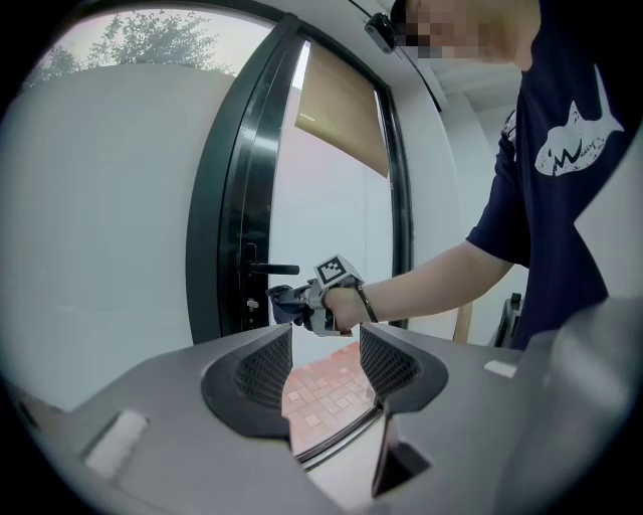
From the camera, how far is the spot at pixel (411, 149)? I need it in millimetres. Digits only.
814
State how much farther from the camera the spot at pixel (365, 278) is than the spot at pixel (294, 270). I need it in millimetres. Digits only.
277
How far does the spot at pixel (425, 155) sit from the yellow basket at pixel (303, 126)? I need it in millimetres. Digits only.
Yellow basket not visible.
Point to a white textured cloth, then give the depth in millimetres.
Not visible.
